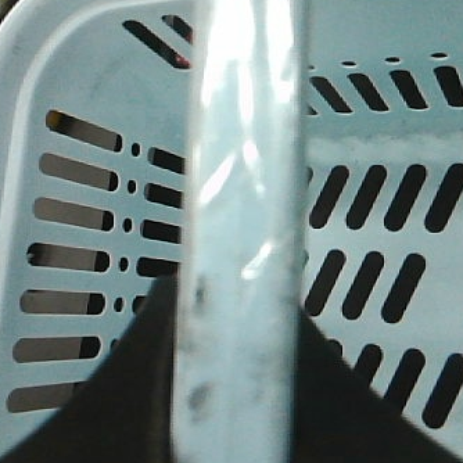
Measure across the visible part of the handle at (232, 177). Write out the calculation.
Real span ≈ 1.4 cm
Opposite edges: (187, 175), (303, 181)
Apparent span = √((303 - 187)² + (181 - 175)²) = 116 px
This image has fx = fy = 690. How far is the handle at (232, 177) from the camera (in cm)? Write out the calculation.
Distance = focal length × real span / apparent span = 690 × 1.4 / 116 = 8.3 cm
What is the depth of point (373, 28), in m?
0.223
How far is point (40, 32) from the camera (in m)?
0.235
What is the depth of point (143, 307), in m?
0.098
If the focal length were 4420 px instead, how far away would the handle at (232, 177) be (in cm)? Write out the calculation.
Distance = focal length × real span / apparent span = 4420 × 1.4 / 116 = 53.3 cm
